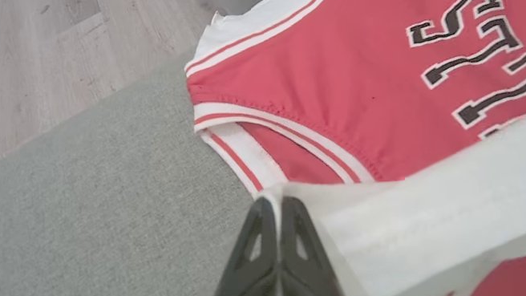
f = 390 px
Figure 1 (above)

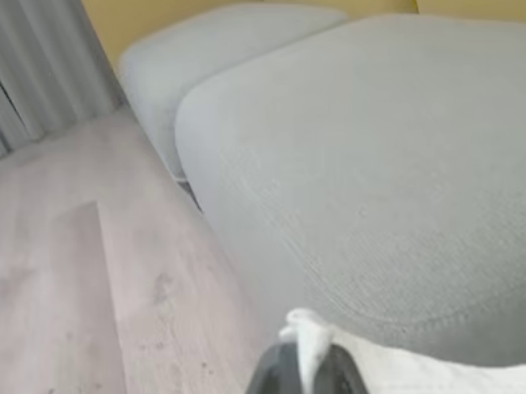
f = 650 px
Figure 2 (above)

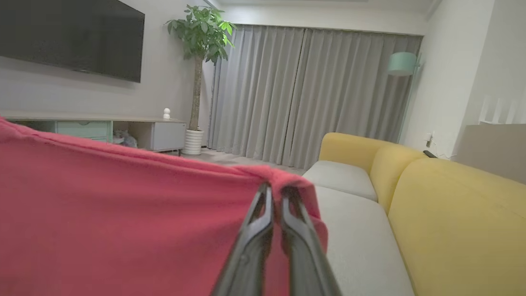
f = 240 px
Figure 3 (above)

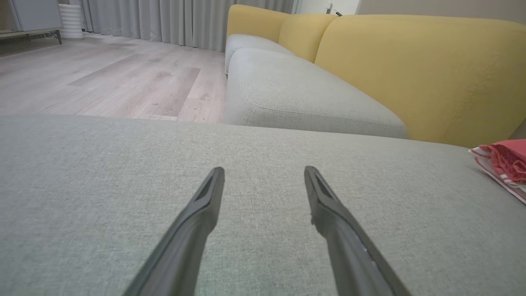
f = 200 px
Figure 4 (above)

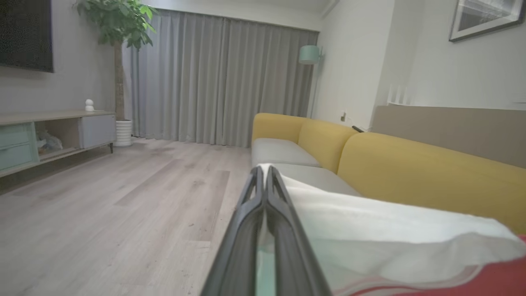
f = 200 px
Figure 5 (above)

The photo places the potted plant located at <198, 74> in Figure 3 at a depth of 339.5 cm.
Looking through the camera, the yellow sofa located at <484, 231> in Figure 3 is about 44.7 cm away.
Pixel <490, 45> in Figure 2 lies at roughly 94.3 cm from the camera.
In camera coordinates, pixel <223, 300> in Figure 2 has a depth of 129.9 cm.
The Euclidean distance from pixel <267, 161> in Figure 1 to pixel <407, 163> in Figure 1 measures 7.6 cm.
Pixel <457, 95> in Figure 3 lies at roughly 149.2 cm from the camera.
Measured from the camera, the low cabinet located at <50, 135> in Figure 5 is 176.0 cm away.
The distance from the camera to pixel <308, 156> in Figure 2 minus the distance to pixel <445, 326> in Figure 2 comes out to 32.1 cm.
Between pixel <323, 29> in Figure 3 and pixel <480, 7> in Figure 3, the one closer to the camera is pixel <480, 7> in Figure 3.
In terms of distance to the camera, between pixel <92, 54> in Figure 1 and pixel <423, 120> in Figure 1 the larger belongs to pixel <92, 54> in Figure 1.
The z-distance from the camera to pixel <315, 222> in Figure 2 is 64.8 cm.
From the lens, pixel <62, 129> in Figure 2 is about 343.6 cm away.
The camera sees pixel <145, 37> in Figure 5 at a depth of 248.0 cm.
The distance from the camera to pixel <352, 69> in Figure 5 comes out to 208.5 cm.
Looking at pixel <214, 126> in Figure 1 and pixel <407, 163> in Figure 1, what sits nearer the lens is pixel <407, 163> in Figure 1.
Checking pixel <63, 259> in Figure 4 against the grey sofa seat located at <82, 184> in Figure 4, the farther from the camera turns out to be the grey sofa seat located at <82, 184> in Figure 4.
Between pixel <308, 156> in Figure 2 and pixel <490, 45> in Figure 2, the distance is 35.2 cm.
